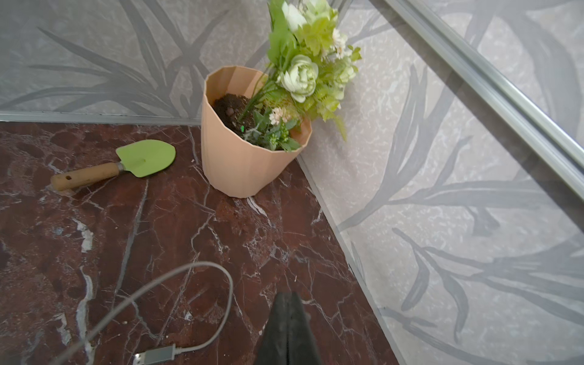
### In pixel coordinates where y counts downward from the top row, which of the USB plug at (155, 350) or the green trowel at (139, 161) has the smaller y value?
the green trowel

### From which side should air be blown at the green trowel at (139, 161) to move it toward the photo's middle, right or left?
left

### Sorting by position in the frame with the lowest in the image listed first, which of the USB plug at (155, 350) or the green trowel at (139, 161) comes first?
the USB plug

### Would you disagree or agree that, from the camera's view, the green trowel at (139, 161) is not on the gripper's right?
agree

